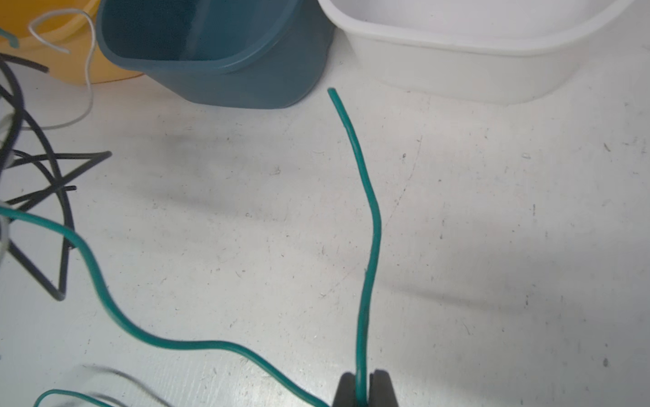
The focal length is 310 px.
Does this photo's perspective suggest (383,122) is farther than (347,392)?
Yes

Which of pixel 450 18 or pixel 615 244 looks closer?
pixel 615 244

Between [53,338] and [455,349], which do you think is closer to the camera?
[455,349]

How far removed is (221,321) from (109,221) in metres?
0.17

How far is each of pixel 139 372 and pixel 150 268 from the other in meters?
0.08

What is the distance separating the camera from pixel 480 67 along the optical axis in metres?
0.16

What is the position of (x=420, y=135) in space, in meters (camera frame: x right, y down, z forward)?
(0.066, -0.043, 0.203)

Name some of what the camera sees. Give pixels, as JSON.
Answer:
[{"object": "green cable", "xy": [376, 235]}]

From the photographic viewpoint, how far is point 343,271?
20.0 cm

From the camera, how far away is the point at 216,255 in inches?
9.93

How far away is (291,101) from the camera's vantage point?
243mm

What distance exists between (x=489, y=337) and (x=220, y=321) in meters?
0.18

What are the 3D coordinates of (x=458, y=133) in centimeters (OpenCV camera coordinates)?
(8.8, -4.3, 19.3)

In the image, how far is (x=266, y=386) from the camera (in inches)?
7.93

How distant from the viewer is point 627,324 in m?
0.13

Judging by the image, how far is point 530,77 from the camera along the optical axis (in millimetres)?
160

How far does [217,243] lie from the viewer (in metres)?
0.26

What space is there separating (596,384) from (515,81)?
5.93 inches
